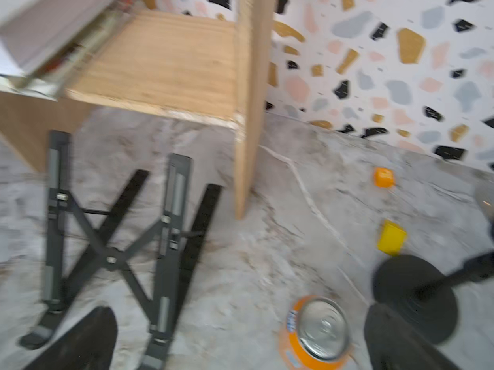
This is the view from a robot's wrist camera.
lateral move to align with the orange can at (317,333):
3 inches to the right
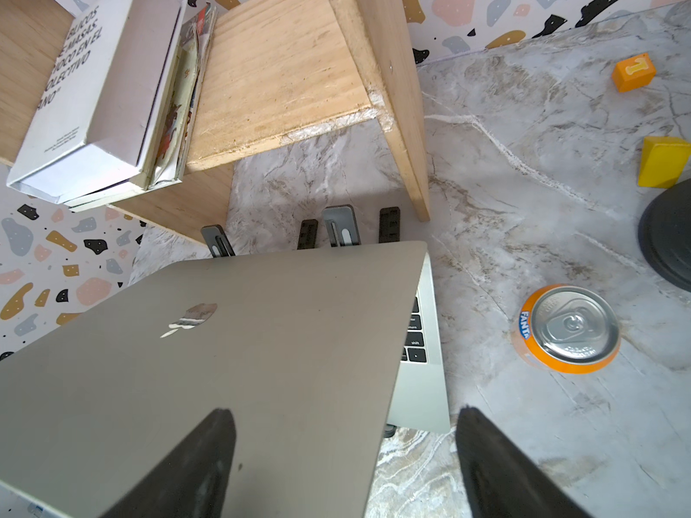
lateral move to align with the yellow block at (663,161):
13 inches to the right
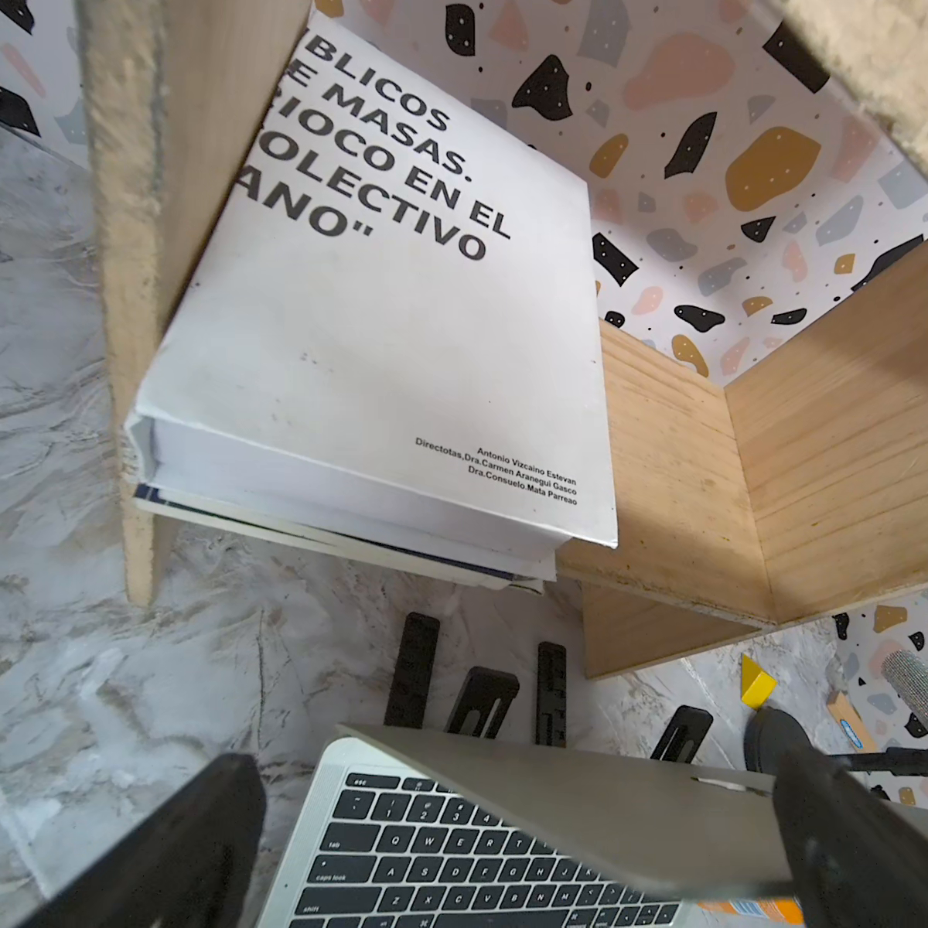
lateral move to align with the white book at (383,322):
2 inches to the left
